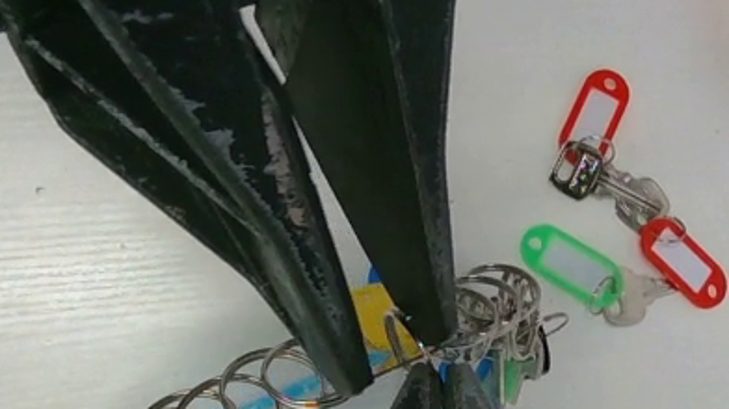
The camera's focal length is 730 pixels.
How far is the green tagged key from the end of the gripper fingers? Use millimetres.
=> 171 millimetres
